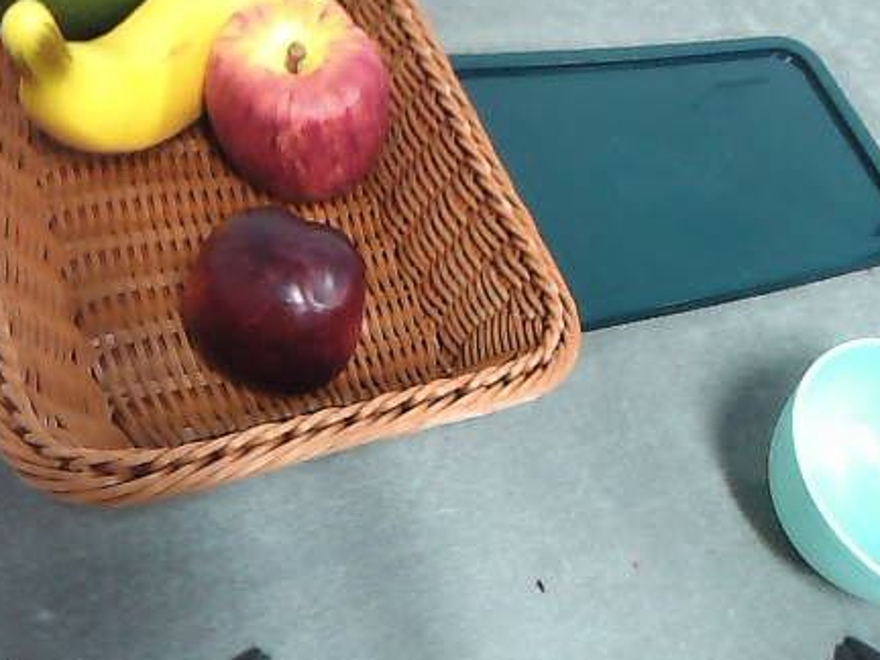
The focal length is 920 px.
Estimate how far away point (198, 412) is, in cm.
34.0
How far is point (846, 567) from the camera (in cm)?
37.0
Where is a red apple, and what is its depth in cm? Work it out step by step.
Location: (300, 94)
Endpoints: (213, 139), (381, 55)
Size in pixels = √((381 − 213)² + (139 − 55)²) = 188 px
Actual size ≈ 7.3 cm
Depth = focal length × actual size ÷ size in pixels = 920 × 7.3 ÷ 188 = 35.7 cm
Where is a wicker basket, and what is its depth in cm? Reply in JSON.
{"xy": [483, 243], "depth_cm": 36.9}
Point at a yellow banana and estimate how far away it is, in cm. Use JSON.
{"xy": [145, 62], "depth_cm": 33.9}
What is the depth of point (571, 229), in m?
0.447
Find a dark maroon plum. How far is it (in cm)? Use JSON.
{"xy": [273, 296], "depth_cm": 30.7}
